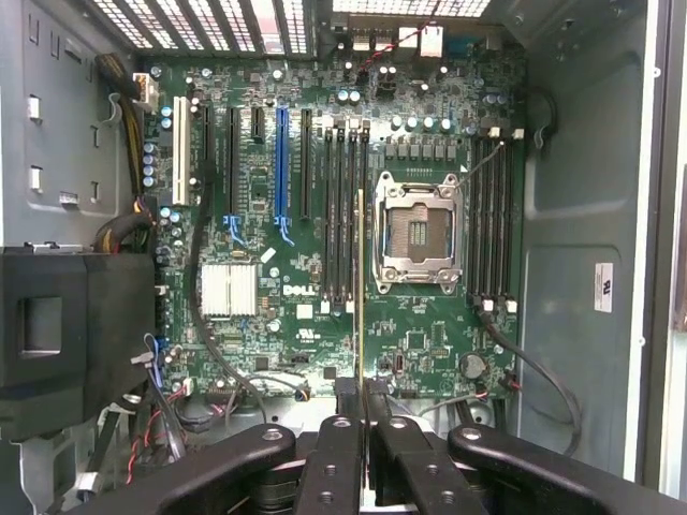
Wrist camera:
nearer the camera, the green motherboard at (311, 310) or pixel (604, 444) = pixel (604, 444)
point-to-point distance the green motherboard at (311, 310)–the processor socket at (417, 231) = 11.3 cm
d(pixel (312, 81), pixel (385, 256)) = 16.1 cm
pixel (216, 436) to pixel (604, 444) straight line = 29.3 cm
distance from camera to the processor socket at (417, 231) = 36.1 cm
